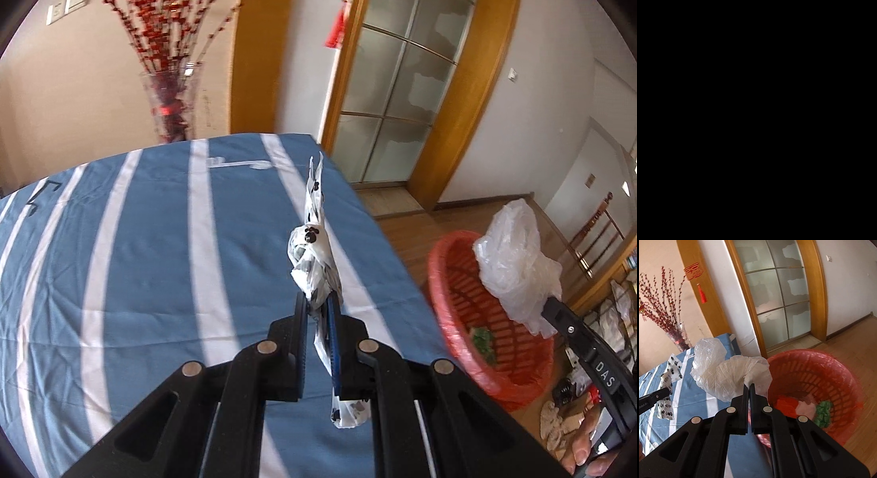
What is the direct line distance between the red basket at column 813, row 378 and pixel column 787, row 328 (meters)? 1.282 metres.
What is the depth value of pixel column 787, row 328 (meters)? 1.517 metres.
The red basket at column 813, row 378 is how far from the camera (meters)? 0.354 metres.
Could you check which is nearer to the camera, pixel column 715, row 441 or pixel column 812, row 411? Pixel column 715, row 441.
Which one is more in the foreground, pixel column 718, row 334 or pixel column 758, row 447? Pixel column 758, row 447.
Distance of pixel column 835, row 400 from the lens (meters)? 0.273 metres.
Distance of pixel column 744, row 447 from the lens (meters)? 0.152 metres.
